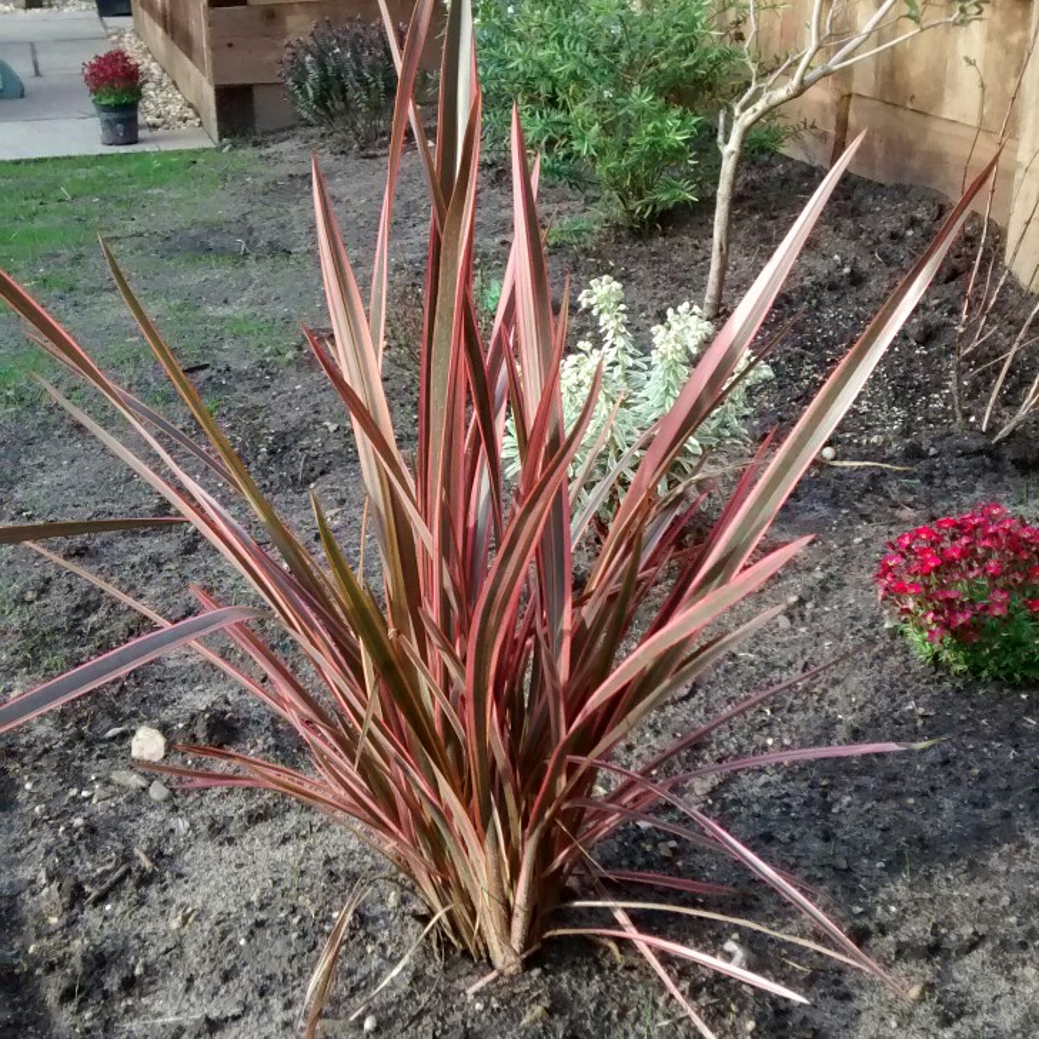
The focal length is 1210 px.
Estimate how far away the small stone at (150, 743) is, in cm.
233.8
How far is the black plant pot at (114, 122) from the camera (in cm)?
796.1
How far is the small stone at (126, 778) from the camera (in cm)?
225.0
